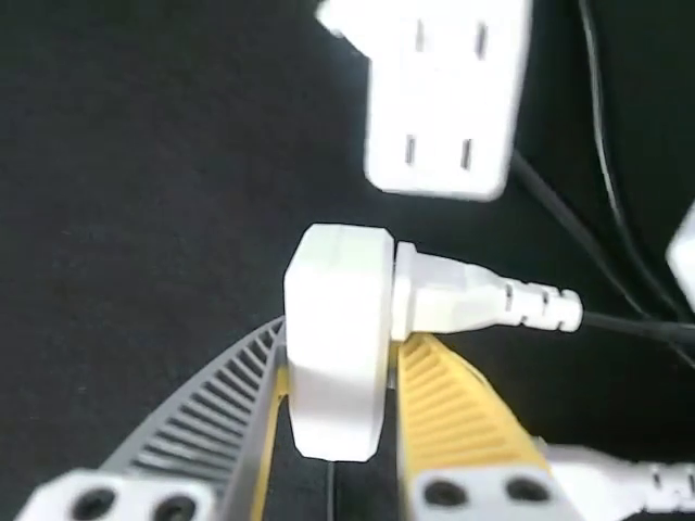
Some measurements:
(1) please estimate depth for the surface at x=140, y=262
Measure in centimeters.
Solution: About 14.7 centimeters.
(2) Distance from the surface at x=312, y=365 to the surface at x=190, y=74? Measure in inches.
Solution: Around 3.5 inches, point to point.
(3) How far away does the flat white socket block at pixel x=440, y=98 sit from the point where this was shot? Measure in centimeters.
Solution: It's roughly 10.2 centimeters from the lens.
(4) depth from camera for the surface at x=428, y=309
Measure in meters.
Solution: Depth: 0.100 meters.
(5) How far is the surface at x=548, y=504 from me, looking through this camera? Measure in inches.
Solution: 2.7 inches or so.
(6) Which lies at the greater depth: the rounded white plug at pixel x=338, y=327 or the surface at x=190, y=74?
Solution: The surface at x=190, y=74 is the farther one.
